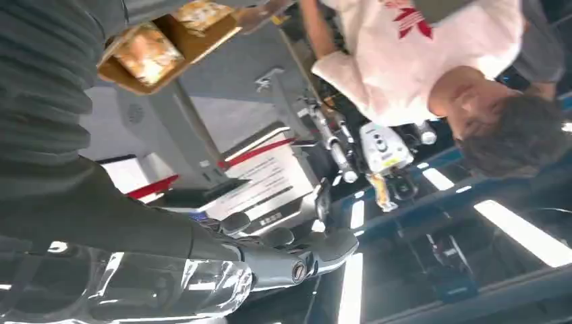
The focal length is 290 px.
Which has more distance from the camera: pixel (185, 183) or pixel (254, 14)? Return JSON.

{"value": "pixel (185, 183)"}

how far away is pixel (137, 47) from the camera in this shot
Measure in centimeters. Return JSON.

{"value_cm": 29.0}

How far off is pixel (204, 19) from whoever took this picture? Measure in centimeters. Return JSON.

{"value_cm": 26.1}

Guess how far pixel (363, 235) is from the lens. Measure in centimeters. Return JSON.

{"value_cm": 383.0}

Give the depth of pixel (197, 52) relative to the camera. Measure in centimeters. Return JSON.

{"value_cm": 29.7}

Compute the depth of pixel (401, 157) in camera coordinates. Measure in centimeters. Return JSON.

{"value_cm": 194.3}

